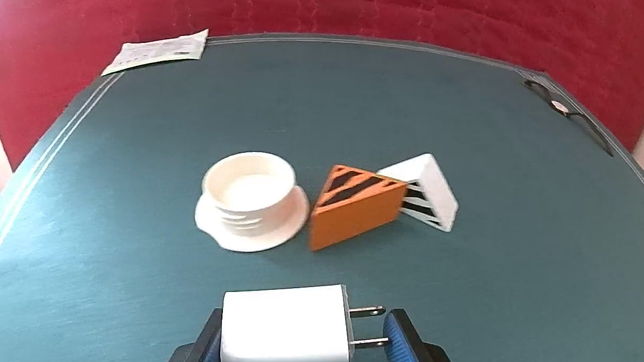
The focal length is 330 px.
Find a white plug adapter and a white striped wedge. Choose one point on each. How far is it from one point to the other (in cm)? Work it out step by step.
White plug adapter: pixel (286, 337), depth ≈ 10.0 cm
White striped wedge: pixel (427, 191), depth ≈ 17.5 cm
Offset in the image plane ≈ 9.2 cm
Depth offset = 17.5 − 10.0 = 7.5 cm
Total distance = √(offset in the image plane² + depth offset²) = √(9.2² + 7.5²) = 11.9 cm
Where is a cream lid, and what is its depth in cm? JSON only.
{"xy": [252, 202], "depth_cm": 17.4}
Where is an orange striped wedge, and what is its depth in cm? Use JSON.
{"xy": [355, 213], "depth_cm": 16.5}
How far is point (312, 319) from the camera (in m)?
0.10
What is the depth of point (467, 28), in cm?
43.5
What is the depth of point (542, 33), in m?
0.42
